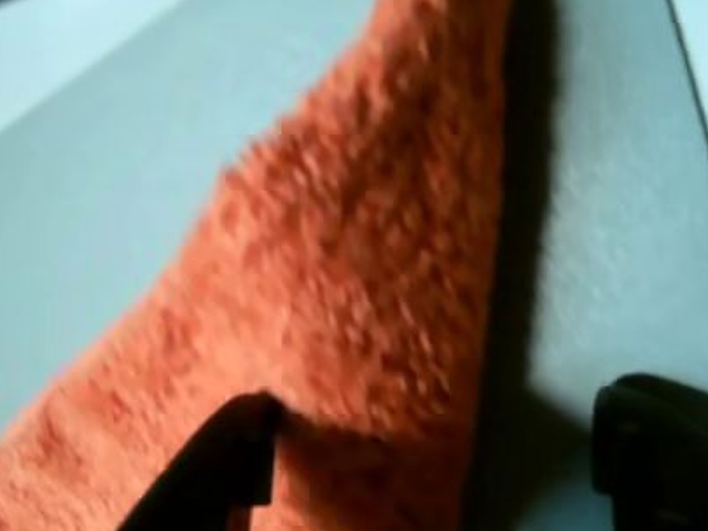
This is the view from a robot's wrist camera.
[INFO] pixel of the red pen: Not in the image.
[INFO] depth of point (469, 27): 0.130 meters.
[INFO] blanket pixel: (343, 287)
